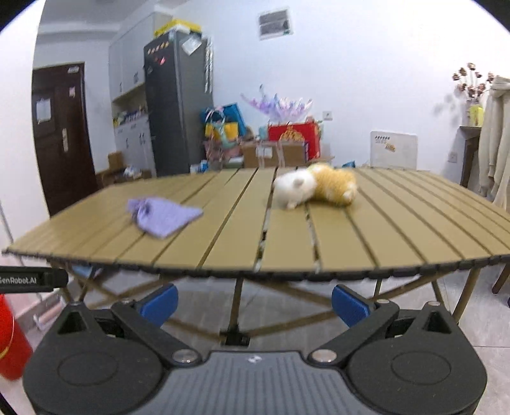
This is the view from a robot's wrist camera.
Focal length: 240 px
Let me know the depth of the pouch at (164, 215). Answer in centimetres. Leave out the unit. 34.3
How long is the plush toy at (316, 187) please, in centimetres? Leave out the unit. 13.5
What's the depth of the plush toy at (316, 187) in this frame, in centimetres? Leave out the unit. 37.6
